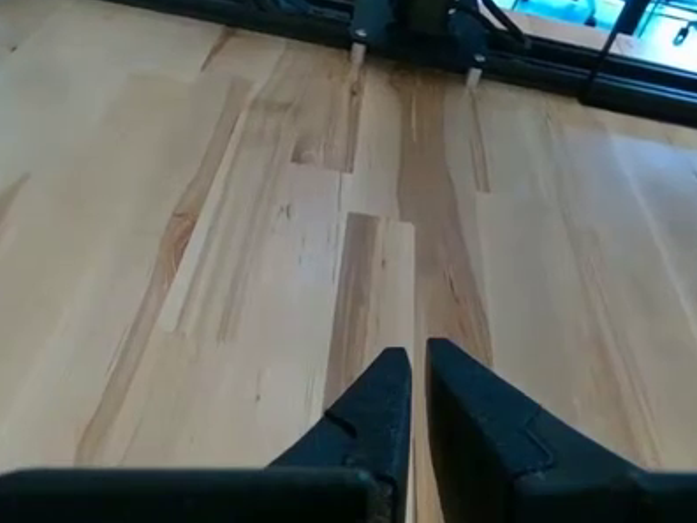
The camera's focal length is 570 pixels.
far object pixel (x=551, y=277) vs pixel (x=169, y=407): pixel (x=551, y=277)
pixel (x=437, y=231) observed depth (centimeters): 37
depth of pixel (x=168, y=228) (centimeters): 34
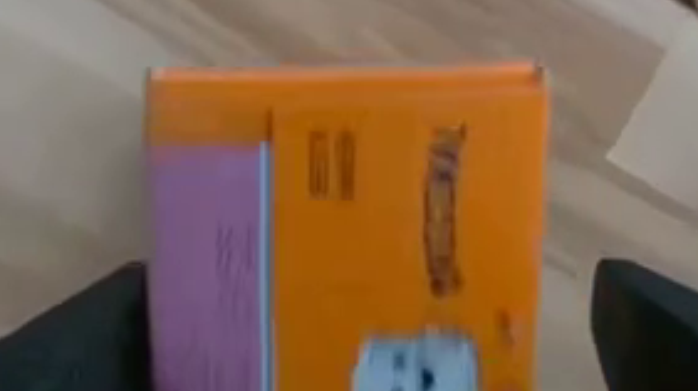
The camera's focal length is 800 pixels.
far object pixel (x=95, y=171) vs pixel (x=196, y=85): pixel (x=95, y=171)
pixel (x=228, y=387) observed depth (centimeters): 9
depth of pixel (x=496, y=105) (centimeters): 9
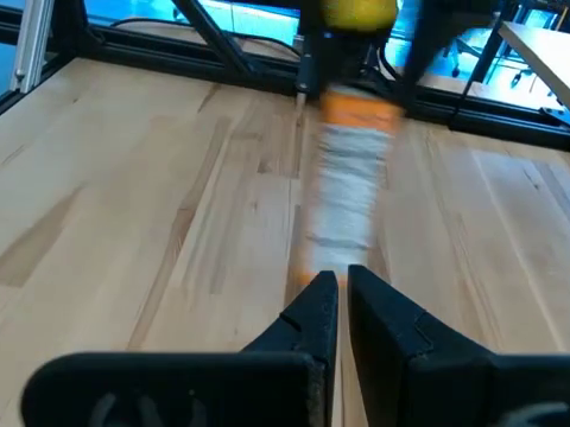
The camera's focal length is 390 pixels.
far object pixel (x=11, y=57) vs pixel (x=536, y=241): pixel (x=11, y=57)
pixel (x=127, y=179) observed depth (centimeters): 37
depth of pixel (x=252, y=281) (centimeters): 31
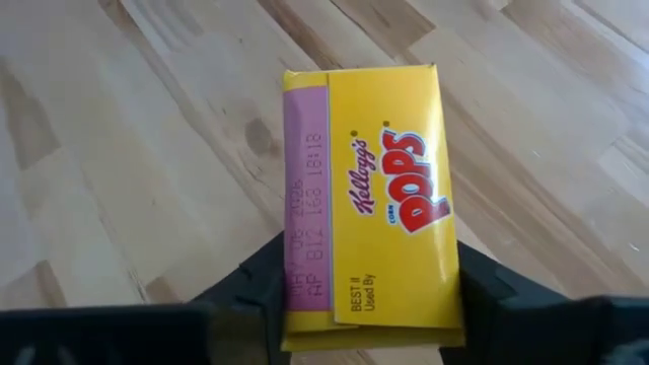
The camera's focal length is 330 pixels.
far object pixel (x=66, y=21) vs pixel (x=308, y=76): pixel (x=66, y=21)
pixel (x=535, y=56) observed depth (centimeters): 23
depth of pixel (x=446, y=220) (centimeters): 8
